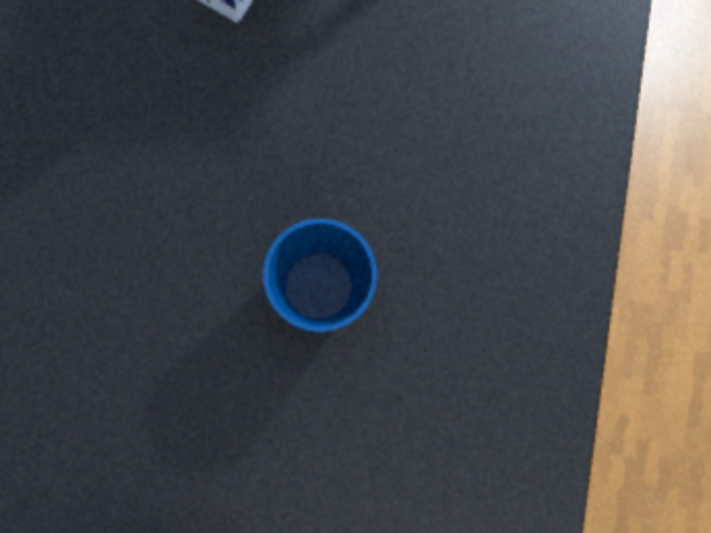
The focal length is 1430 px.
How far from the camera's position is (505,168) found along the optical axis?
0.999m

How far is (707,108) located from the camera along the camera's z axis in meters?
1.726

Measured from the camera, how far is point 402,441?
3.201ft

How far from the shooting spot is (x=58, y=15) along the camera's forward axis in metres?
0.999

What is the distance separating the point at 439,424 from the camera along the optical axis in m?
0.978

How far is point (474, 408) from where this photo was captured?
3.215ft
